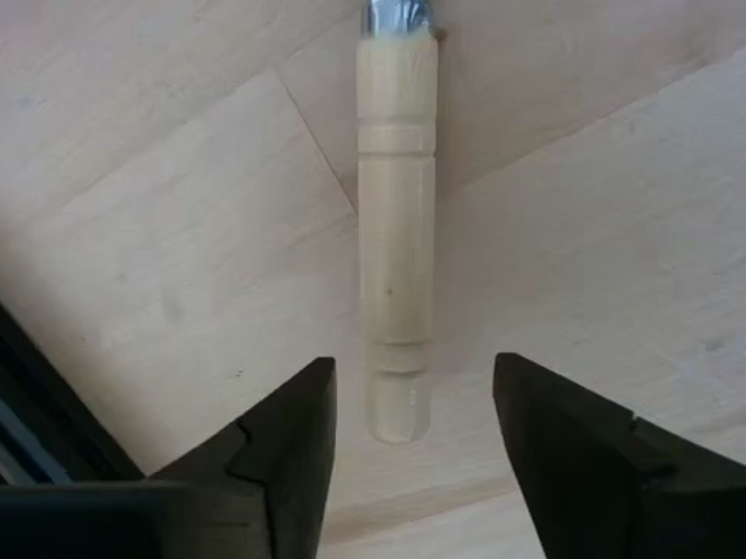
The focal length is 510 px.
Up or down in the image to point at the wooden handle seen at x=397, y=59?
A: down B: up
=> B: up
